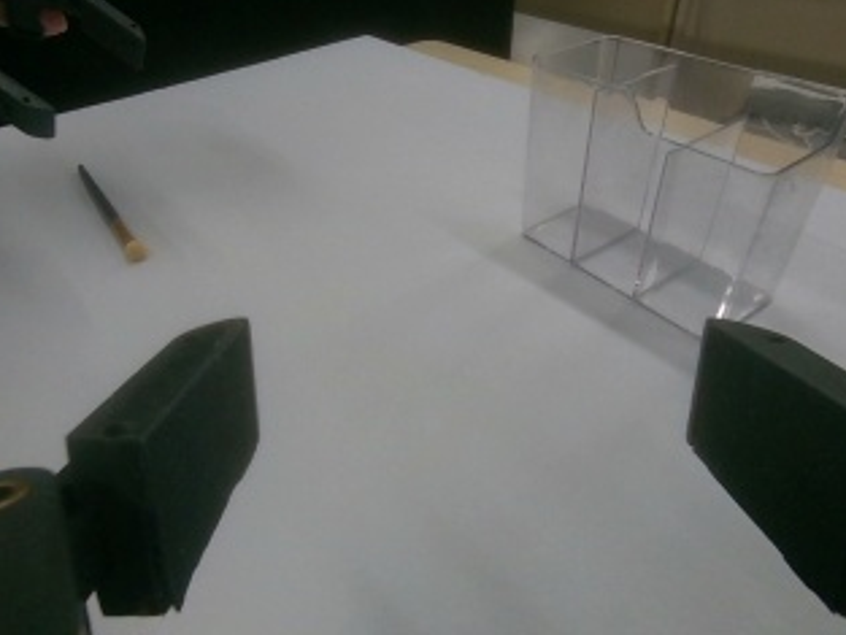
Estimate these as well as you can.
(1) Suppose the arm on whichever side of the frame is closer handles the organizer near <695, 166>. Is that the left-side arm?
A: no
B: yes
Solution: A
(2) One statement says the organizer near <695, 166> is right of the image centre; another says it is left. Which should be accepted, the first or the second?
A: the first
B: the second
Solution: A
